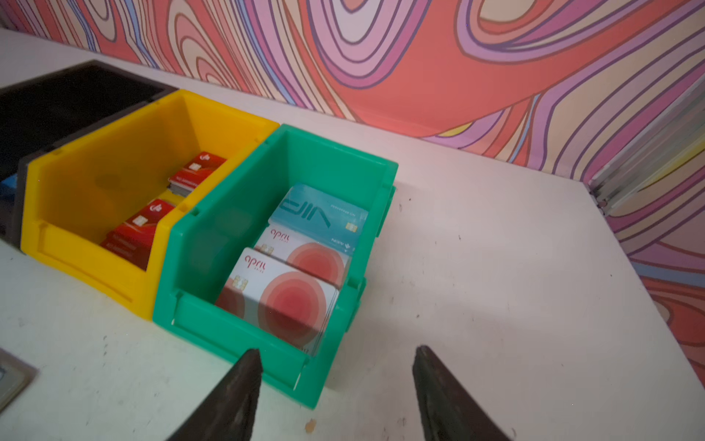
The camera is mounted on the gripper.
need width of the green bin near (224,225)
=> 12.0 cm
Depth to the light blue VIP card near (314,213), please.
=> 24.7 cm
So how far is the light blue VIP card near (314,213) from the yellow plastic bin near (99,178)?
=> 18.2 cm
